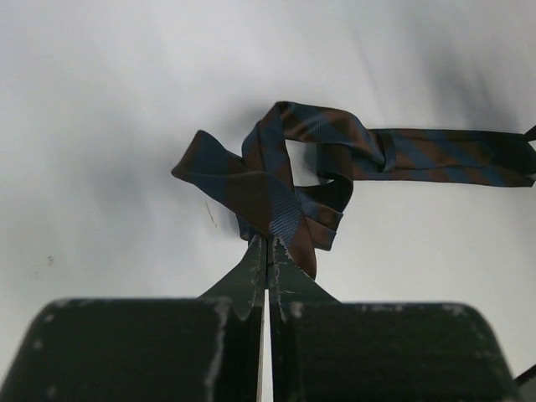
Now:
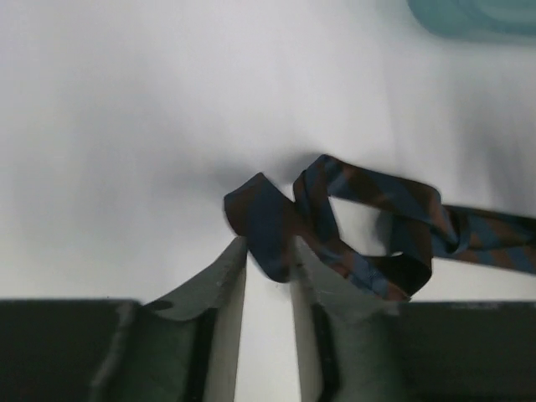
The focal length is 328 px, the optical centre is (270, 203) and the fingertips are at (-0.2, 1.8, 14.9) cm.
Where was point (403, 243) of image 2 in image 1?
[328, 167]
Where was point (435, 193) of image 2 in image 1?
[353, 117]
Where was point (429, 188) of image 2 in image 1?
[345, 113]
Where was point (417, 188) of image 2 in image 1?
[334, 115]
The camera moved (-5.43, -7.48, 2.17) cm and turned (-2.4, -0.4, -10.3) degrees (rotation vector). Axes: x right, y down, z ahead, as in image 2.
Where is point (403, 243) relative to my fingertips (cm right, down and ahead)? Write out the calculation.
Match in image 1: (328, 167)
Lens distortion: small
Corrected for the turn = (328, 167) rotated by (2.4, 0.4, 10.3) degrees = (337, 164)
Parallax in y = 164 − 243 = -79 px
Pixels from centre = 164 − 203 = -39 px
Depth = (focal length × move down − pixels from centre × move ahead) / parallax = (328 × (-7.48) − (-39) × 2.17) / (-79) = (-2453.44 − (-84.63)) / (-79) = -2368.81 / (-79) = 30.0 cm
Right of the camera = (x − centre x) × depth / focal length = (403 − 270) × 30.0 / 328 = 12.2 cm
Down from the camera = (y − centre y) × depth / focal length = (243 − 203) × 30.0 / 328 = 3.7 cm
From the fingertips = (right, down, depth) − fingertips = (12.2, 3.7, 30.0) − (-0.2, 1.8, 14.9) = (12.4, 1.9, 15.1) cm
Would the fingertips close on that exact spot? no
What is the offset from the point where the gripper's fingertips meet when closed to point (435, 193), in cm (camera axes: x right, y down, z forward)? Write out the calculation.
Match in image 1: (353, 117)
Lens distortion: small
Corrected for the turn = (353, 117) rotated by (2.4, 0.4, 10.3) degrees = (372, 119)
Parallax in y = 119 − 193 = -74 px
Pixels from centre = 119 − 203 = -84 px
Depth = (focal length × move down − pixels from centre × move ahead) / parallax = (328 × (-7.48) − (-84) × 2.17) / (-74) = (-2453.44 − (-182.28)) / (-74) = -2271.16 / (-74) = 30.7 cm
Right of the camera ≈ 15.6 cm
Down from the camera ≈ -1.0 cm
From the fingertips = (right, down, depth) − fingertips = (15.6, -1.0, 30.7) − (-0.2, 1.8, 14.9) = (15.8, -2.8, 15.8) cm
Would the fingertips close on that exact spot? no
